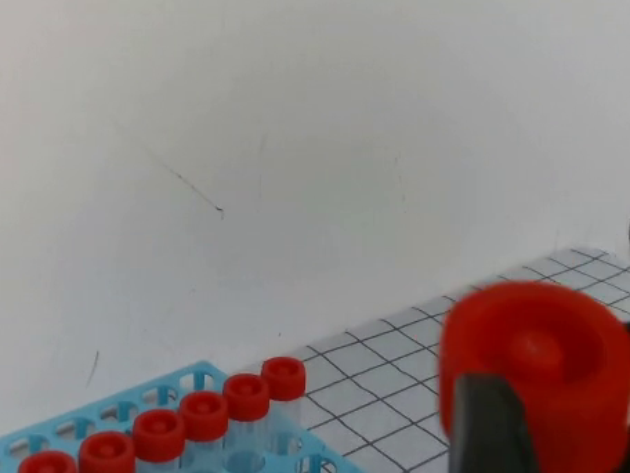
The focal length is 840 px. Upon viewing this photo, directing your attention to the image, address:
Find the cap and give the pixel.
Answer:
[538, 379]

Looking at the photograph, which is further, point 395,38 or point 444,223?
point 444,223

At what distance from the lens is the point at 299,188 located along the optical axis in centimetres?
69.3

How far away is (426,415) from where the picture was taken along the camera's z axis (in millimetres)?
686

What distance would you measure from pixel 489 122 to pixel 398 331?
223mm

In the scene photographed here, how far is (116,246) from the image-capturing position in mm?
603

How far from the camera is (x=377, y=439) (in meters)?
0.65

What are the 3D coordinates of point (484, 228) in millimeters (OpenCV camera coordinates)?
(179, -8, 883)

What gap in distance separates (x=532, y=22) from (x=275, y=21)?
30.6 cm

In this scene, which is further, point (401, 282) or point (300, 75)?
point (401, 282)

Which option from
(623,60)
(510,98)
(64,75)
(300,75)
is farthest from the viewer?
(623,60)

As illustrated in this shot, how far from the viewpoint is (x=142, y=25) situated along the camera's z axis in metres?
0.55

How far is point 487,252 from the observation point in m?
0.90

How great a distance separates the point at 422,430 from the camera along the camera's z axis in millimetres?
667

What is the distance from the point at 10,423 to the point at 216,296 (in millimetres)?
176

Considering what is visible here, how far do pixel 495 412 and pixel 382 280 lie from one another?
0.71 m

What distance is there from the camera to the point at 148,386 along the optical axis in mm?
602

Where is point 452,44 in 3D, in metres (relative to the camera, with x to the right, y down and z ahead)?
(0.122, -0.170, 0.743)
